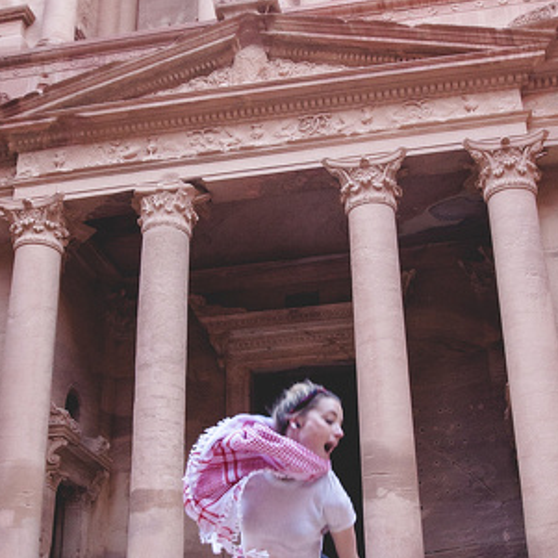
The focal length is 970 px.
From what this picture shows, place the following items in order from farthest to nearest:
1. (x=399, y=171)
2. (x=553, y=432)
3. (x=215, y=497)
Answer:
(x=399, y=171) → (x=553, y=432) → (x=215, y=497)

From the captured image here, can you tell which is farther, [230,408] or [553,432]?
[230,408]

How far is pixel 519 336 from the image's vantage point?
1307 centimetres

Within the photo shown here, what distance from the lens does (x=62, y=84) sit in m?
15.8

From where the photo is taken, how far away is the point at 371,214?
46.8 feet

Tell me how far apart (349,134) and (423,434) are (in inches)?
240

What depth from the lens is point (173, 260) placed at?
1457 centimetres

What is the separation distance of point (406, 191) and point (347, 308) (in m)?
3.11

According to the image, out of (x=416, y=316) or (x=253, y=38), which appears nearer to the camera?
(x=253, y=38)

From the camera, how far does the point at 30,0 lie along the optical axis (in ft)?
65.7

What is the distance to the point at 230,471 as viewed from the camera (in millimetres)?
3598

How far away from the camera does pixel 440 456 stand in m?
17.6

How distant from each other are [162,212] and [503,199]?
5.09m

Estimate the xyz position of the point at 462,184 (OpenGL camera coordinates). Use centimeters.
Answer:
(299, 152, -1592)

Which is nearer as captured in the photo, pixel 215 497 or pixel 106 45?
pixel 215 497

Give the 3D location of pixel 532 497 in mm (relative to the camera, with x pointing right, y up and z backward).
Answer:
(3221, -2781, -12186)

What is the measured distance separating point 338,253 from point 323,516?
15480 millimetres

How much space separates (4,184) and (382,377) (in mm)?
7248

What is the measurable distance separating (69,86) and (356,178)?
16.2 ft

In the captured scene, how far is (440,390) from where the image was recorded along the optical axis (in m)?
18.1

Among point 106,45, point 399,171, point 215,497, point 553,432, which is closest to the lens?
point 215,497

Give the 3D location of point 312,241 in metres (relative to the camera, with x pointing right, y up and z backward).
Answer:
(0.63, 0.68, -18.45)

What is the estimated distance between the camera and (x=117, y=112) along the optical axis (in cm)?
1548
